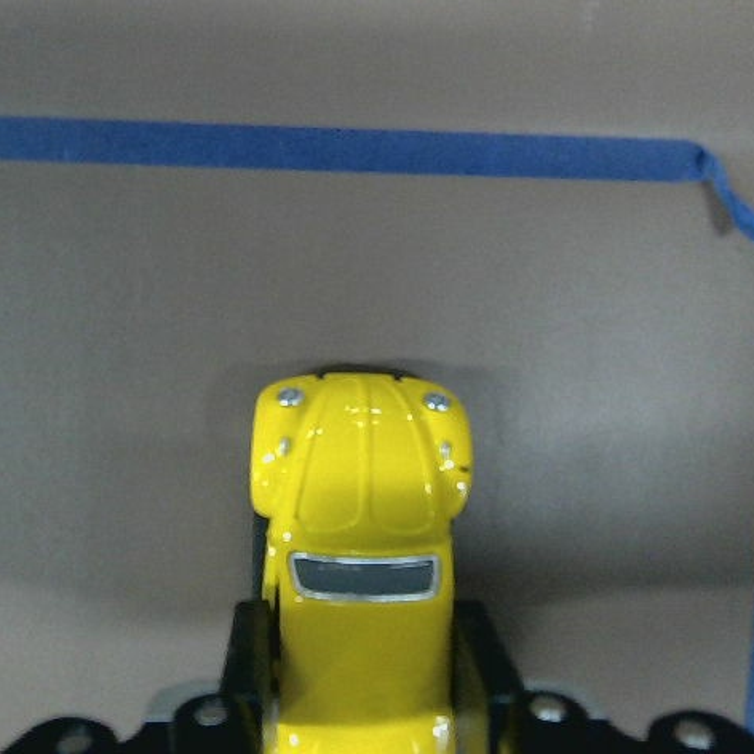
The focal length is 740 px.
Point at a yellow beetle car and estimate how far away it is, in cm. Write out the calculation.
Pixel: (360, 454)
Endpoints: (264, 561), (452, 561)
Apparent span = 452 - 264 = 188 px
Physical span: about 3.7 cm
Distance = focal length * physical span / apparent span = 740 * 3.7 / 188 = 14.6 cm
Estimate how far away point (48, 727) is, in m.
0.104
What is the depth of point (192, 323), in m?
0.179
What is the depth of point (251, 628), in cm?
14.3
